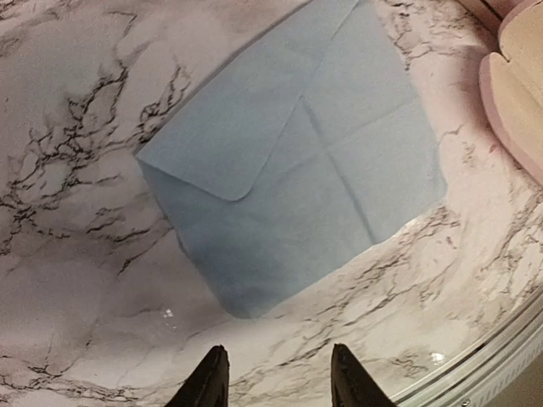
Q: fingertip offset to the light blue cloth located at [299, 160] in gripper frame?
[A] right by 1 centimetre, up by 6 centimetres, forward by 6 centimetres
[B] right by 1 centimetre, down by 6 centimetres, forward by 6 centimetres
[A]
